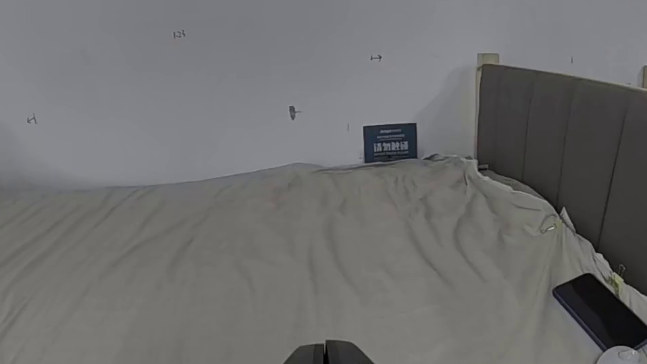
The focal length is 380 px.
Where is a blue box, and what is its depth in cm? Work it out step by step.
Pixel: (382, 141)
Edges: (364, 144), (416, 141)
Apparent size = √((416 - 364)² + (144 - 141)²) = 52 px
Real size ≈ 17.7 cm
Depth = focal length · real size / apparent size = 380 · 17.7 / 52 = 129.3 cm
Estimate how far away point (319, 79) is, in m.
1.170
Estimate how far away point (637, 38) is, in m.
1.158
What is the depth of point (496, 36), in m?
1.150
